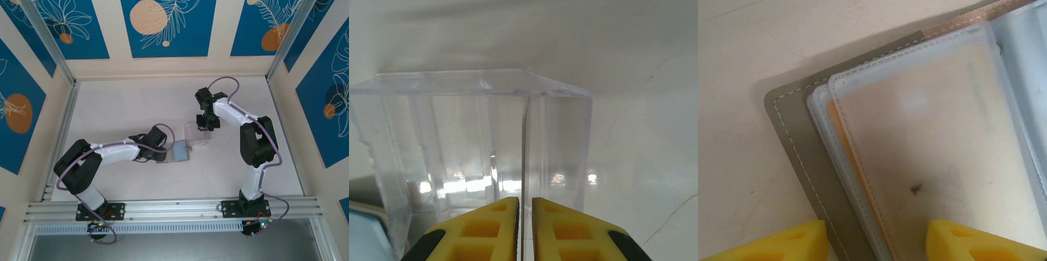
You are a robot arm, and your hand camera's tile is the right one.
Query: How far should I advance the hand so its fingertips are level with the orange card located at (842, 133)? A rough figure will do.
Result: I'd say 2 centimetres.
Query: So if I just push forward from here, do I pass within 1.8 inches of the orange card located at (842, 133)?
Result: yes
